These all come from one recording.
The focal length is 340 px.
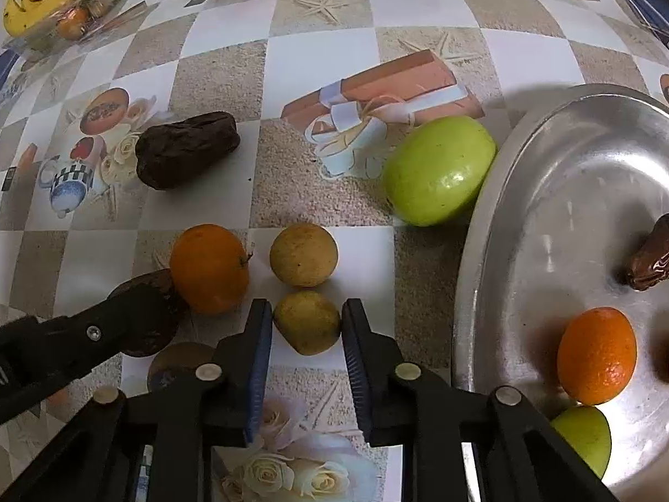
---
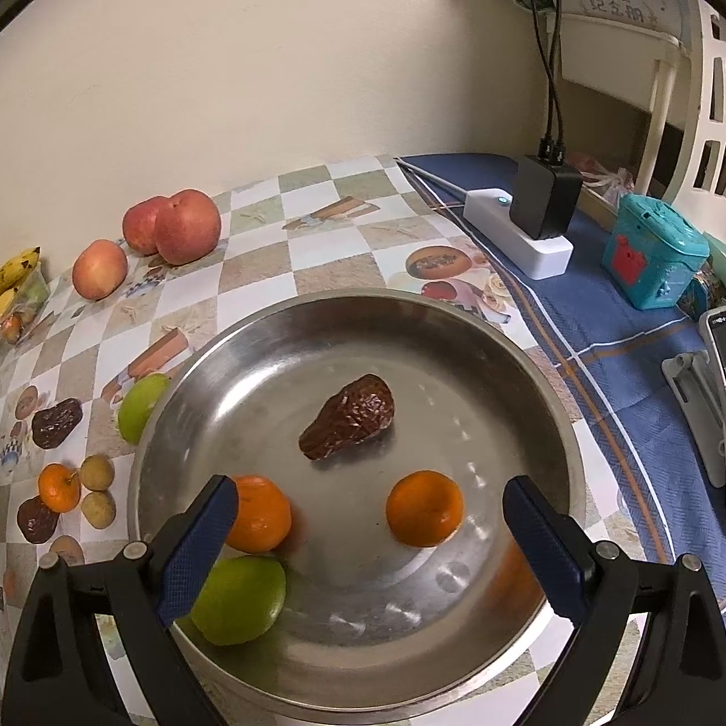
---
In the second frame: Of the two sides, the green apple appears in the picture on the left.
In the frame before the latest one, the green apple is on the right.
